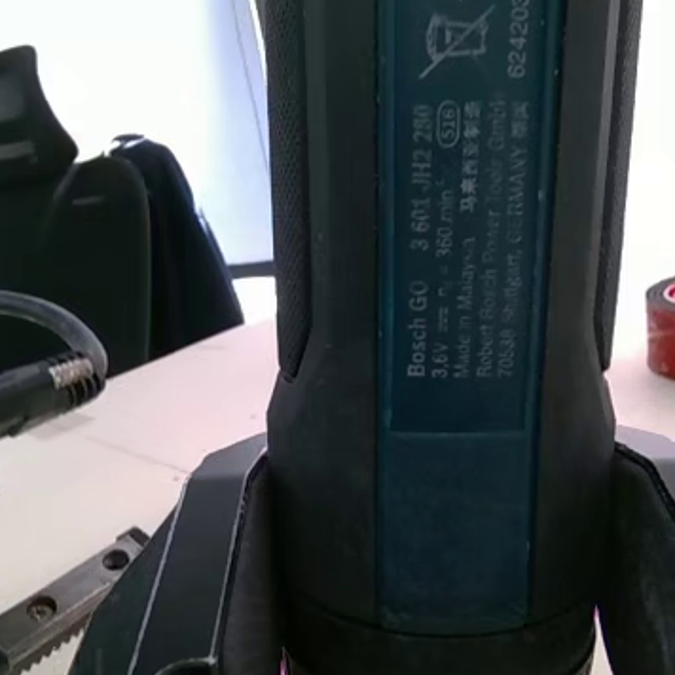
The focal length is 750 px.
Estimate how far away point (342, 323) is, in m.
0.070
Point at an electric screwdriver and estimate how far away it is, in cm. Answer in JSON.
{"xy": [452, 112], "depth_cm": 6.2}
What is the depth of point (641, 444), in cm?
8.0
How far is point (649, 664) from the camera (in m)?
0.071
